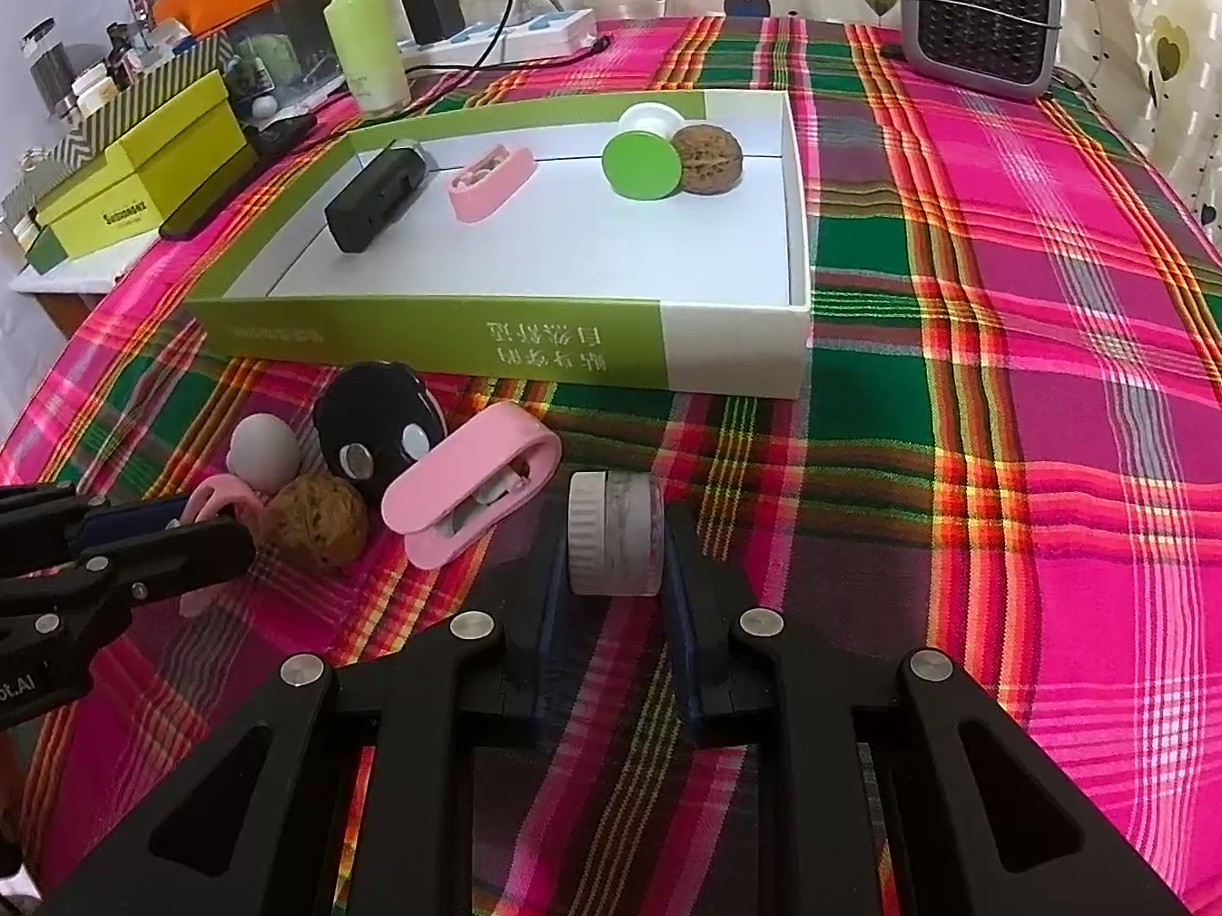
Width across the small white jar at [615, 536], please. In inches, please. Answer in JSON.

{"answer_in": 0.8}

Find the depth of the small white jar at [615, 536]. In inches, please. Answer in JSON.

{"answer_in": 4.3}

